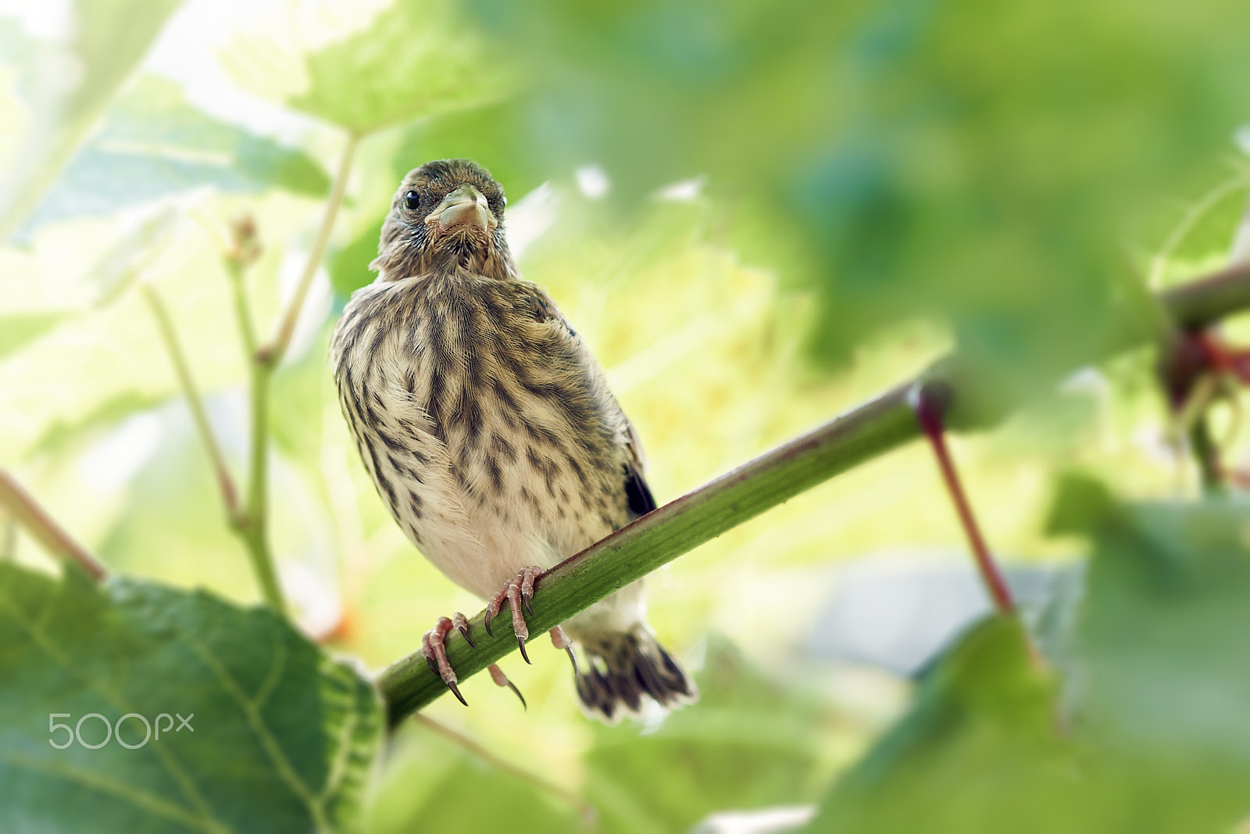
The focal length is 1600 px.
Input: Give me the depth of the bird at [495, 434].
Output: 0.299 metres
